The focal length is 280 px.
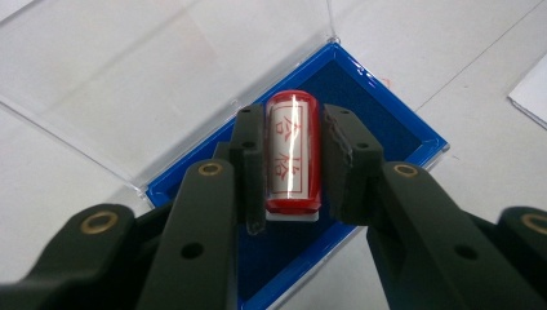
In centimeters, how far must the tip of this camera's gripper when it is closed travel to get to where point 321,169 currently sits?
1.7

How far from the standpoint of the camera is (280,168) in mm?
102

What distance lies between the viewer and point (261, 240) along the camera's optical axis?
0.13 meters

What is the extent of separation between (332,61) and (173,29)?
0.11m

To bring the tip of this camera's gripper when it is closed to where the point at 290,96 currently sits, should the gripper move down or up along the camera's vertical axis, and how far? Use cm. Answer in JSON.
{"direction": "up", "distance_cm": 1.8}

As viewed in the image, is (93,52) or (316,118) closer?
(316,118)

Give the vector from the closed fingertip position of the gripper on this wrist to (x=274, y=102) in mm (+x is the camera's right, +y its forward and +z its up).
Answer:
(-5, 3, 16)

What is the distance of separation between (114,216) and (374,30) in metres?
0.18

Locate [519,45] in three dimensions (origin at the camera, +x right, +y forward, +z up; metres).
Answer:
(0.148, 0.167, 0.066)

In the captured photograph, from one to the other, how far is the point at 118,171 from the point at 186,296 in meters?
0.14

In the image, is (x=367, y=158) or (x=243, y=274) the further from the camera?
(x=243, y=274)

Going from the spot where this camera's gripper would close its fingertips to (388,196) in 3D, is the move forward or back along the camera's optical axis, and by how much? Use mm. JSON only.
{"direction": "back", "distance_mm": 36}

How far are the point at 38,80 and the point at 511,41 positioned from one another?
0.30m

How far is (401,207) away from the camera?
0.06 meters

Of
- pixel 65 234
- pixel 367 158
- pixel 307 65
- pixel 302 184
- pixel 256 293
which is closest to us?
pixel 65 234

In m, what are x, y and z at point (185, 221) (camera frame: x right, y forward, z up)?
(-0.019, 0.060, -0.014)

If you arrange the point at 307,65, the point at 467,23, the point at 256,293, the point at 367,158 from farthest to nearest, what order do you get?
the point at 467,23 → the point at 307,65 → the point at 256,293 → the point at 367,158

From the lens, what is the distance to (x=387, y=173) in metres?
0.08

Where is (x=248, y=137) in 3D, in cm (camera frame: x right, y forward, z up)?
(-0.8, 8.9, 0.6)

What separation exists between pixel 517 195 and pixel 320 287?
0.11 meters

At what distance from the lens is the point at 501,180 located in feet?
0.48

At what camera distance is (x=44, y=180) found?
16.6 centimetres

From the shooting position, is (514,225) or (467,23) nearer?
(514,225)

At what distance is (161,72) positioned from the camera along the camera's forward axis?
0.18 m

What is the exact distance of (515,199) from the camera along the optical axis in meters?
0.14

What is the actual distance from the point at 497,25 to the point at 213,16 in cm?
18.1

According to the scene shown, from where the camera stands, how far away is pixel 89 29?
194 millimetres
